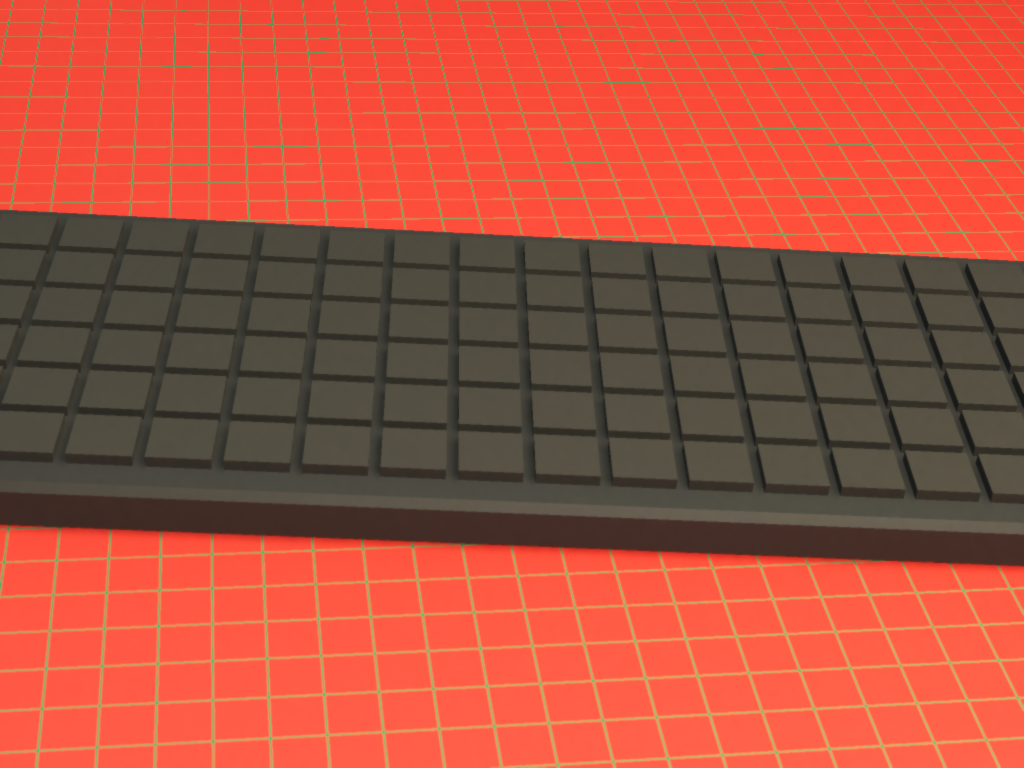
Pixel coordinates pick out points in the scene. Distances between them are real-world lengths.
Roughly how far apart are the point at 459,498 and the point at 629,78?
274 mm

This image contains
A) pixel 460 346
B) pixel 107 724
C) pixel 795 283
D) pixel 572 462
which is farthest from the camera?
pixel 795 283

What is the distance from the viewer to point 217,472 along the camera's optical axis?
1.427 feet

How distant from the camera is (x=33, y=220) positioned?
0.52 metres

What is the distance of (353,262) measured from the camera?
0.51 m

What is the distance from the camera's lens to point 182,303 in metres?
0.49

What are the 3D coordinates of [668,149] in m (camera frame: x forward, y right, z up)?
(0.618, 0.054, 0.081)

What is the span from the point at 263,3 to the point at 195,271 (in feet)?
0.73

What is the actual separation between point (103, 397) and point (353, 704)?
111 millimetres

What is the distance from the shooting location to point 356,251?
517 mm

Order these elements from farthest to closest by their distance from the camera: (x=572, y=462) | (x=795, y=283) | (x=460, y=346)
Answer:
(x=795, y=283) → (x=460, y=346) → (x=572, y=462)

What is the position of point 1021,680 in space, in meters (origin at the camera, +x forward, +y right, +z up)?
(0.416, 0.118, -0.069)

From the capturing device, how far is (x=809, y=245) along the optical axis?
0.57m

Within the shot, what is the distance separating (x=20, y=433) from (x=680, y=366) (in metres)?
0.17

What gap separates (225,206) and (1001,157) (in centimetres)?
27.2

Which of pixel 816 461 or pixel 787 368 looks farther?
pixel 787 368

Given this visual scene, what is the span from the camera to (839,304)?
1.680 feet

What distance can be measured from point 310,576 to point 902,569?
0.15 metres

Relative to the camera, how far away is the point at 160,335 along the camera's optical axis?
1.559ft

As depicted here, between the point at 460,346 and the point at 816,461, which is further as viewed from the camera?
the point at 460,346

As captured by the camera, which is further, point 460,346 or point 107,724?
point 460,346

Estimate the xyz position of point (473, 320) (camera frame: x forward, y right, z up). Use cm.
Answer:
(49.2, -1.1, 1.7)

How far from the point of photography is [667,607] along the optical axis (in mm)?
428
